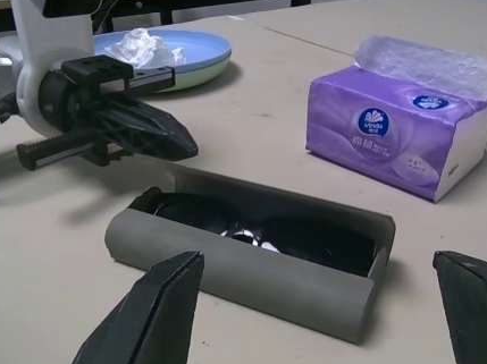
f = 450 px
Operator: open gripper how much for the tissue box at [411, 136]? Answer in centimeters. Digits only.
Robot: 7.7
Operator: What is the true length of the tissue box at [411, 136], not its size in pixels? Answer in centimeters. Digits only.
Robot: 14.4
